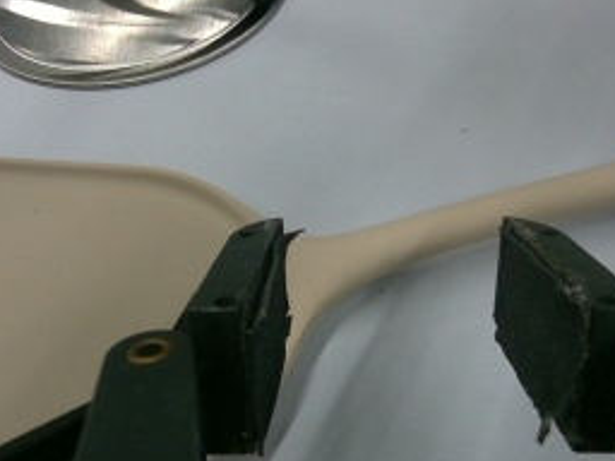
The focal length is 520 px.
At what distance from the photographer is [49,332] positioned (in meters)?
0.143

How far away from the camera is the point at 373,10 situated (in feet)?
0.745

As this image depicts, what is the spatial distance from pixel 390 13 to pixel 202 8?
0.082m

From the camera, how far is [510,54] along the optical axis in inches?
8.11

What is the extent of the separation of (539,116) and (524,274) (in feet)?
0.414

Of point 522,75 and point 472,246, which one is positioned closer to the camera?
point 472,246

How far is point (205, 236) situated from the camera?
0.546ft

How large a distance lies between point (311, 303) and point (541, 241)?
79 millimetres

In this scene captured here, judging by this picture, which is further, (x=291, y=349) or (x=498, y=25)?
(x=498, y=25)

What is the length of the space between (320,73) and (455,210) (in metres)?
0.085

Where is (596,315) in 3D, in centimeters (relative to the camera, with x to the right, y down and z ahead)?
(3.6, 1.1, 6.3)

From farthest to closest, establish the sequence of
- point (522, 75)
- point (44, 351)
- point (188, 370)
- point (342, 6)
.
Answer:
point (342, 6)
point (522, 75)
point (44, 351)
point (188, 370)

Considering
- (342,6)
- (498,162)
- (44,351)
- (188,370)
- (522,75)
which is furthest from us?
(342,6)

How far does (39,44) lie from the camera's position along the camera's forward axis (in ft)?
0.726

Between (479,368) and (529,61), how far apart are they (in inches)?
5.18

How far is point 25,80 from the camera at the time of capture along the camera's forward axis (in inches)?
8.53

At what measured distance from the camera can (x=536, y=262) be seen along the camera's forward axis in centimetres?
7.7

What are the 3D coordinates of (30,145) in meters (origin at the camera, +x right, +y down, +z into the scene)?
(-0.100, -0.031, 0.197)

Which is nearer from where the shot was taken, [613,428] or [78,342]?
[613,428]

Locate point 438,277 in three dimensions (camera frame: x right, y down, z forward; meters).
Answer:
(0.039, 0.014, 0.154)

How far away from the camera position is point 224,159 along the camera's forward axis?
186mm

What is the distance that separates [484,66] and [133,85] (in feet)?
0.457

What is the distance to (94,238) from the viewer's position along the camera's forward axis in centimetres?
16.8
